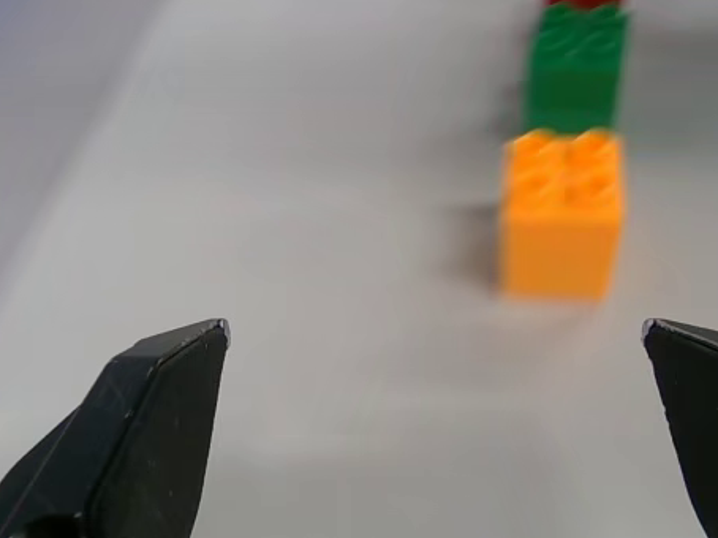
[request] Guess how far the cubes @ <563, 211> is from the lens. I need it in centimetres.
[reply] around 16.2 centimetres
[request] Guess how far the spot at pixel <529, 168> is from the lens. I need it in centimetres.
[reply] around 17.4 centimetres
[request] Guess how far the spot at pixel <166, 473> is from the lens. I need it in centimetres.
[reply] around 7.4 centimetres
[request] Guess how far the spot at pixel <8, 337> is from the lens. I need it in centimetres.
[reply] around 21.5 centimetres
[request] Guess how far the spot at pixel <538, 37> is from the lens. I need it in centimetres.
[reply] around 20.5 centimetres
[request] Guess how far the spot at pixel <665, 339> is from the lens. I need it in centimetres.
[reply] around 9.5 centimetres
